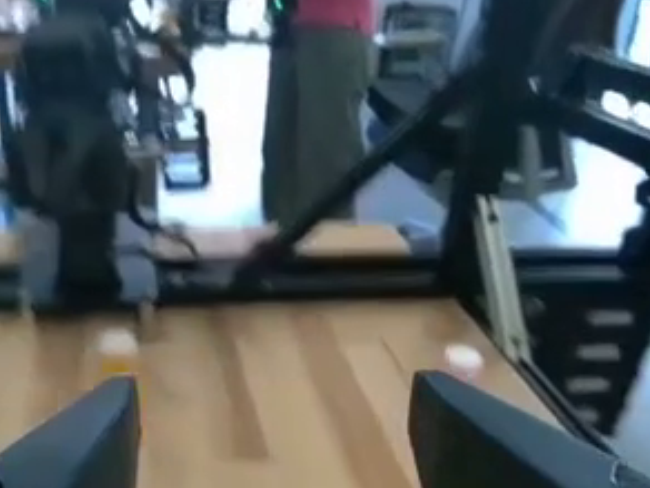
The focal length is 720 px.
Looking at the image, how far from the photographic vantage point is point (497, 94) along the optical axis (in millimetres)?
678

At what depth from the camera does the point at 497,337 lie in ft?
2.248

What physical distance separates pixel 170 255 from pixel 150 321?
0.099 meters

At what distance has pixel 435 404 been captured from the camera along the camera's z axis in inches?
3.89

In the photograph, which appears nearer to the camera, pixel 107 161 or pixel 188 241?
pixel 107 161

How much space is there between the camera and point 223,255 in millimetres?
732

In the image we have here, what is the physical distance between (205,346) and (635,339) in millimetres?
483

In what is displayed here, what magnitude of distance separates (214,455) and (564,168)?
2.004 m

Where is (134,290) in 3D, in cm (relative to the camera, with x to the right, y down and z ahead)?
(-17.7, 4.3, 65.1)

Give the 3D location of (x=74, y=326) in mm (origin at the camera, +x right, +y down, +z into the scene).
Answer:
(-225, 74, 620)

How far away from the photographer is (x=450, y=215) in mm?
731

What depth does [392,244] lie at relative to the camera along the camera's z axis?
0.822m

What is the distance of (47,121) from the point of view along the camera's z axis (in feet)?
1.407

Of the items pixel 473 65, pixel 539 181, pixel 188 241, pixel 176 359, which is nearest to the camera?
pixel 176 359

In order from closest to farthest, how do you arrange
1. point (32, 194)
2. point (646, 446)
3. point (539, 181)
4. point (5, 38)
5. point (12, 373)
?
point (32, 194) < point (12, 373) < point (5, 38) < point (646, 446) < point (539, 181)

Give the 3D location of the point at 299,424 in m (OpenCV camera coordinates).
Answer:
(-0.021, 0.136, 0.541)

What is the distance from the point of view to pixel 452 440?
9.3cm

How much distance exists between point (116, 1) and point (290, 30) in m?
1.652

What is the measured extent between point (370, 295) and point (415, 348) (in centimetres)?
9.0

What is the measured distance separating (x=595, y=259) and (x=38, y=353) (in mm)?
595

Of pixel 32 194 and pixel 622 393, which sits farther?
pixel 622 393

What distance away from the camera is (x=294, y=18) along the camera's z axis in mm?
2051
